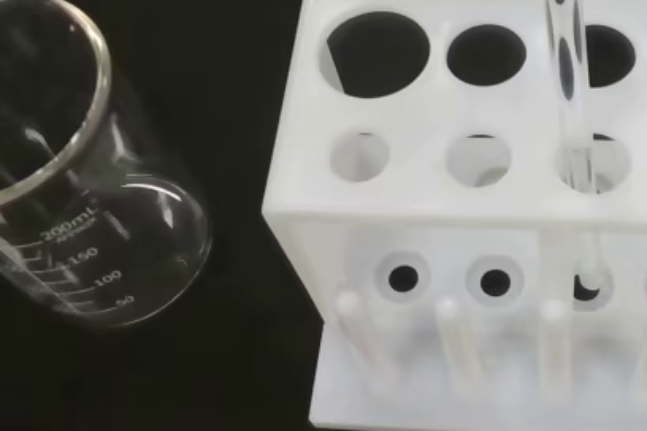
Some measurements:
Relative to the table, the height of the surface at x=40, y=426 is 0.0 inches.
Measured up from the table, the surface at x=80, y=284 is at 1.5 inches.
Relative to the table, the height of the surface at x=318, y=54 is 3.4 inches.
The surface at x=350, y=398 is 0.0 inches above the table.
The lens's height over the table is 11.9 inches.
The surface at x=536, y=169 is 3.5 inches above the table.
